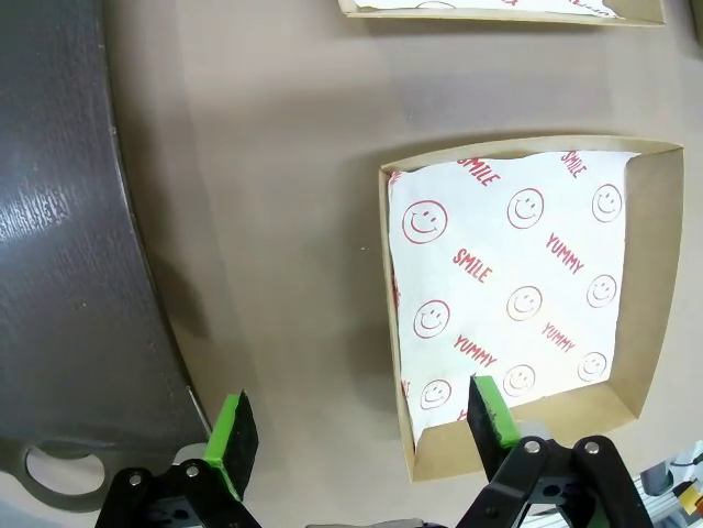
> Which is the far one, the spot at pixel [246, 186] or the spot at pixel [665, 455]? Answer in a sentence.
When the spot at pixel [246, 186] and the spot at pixel [665, 455] are compared by camera distance, the farther is the spot at pixel [665, 455].
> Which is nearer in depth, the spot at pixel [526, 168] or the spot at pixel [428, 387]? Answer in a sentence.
Comparing the spot at pixel [526, 168] and the spot at pixel [428, 387], the smaller distance from the camera belongs to the spot at pixel [526, 168].
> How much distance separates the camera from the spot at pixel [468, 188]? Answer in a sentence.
The spot at pixel [468, 188] is at a depth of 0.152 m.
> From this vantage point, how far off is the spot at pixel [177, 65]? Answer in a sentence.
The camera sees the spot at pixel [177, 65] at a depth of 0.131 m.
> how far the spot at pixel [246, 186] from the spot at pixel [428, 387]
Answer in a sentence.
The distance separating the spot at pixel [246, 186] and the spot at pixel [428, 387] is roughly 0.123 m.
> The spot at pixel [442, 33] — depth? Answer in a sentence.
The z-distance from the camera to the spot at pixel [442, 33] is 0.131 m.
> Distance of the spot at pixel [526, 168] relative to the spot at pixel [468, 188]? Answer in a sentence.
The spot at pixel [526, 168] lies at a distance from the spot at pixel [468, 188] of about 0.027 m.
